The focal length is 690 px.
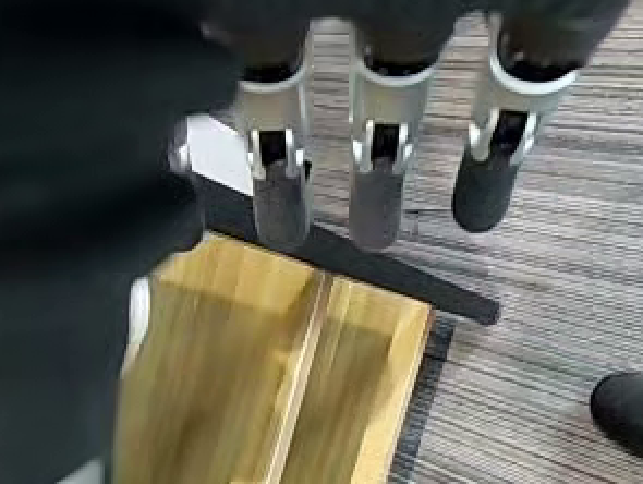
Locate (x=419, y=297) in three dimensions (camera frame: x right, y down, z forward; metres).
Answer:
(0.073, 0.043, 0.528)

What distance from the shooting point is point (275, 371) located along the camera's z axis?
0.44 metres

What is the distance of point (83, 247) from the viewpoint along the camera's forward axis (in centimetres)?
5.2

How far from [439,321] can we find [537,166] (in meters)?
0.16

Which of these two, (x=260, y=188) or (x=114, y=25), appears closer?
(x=114, y=25)

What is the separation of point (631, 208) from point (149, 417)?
0.44m

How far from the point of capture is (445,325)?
682 mm

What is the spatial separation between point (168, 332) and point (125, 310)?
1.437ft

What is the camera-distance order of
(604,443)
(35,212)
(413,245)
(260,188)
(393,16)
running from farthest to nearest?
(413,245), (604,443), (260,188), (393,16), (35,212)

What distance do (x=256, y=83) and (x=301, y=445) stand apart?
19.85 inches

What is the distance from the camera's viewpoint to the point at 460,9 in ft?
0.26

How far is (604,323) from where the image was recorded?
0.61 m

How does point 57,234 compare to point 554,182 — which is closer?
point 57,234

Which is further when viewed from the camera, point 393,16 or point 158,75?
point 393,16

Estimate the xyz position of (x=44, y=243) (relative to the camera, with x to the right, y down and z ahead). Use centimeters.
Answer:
(-2.0, 0.0, 4.9)

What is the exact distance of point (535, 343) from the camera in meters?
0.64

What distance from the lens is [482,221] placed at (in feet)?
0.64

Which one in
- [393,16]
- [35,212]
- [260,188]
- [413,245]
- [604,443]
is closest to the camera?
[35,212]

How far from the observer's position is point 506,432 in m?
0.63

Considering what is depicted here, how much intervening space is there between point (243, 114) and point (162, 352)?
0.36 meters

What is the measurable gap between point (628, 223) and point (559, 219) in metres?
0.06

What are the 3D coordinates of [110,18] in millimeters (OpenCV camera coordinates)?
(-15, -15, 49)

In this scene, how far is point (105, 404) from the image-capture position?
2.44 inches
